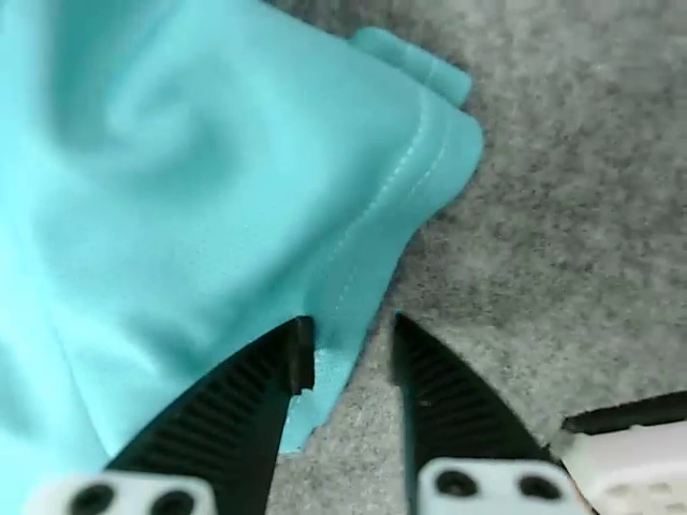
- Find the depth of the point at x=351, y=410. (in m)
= 0.14
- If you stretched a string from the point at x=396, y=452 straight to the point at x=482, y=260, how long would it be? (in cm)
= 6
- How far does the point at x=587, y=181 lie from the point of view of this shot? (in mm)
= 112
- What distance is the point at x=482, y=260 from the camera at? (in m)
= 0.12
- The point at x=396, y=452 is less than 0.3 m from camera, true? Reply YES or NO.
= YES
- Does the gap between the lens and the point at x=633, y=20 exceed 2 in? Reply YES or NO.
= YES
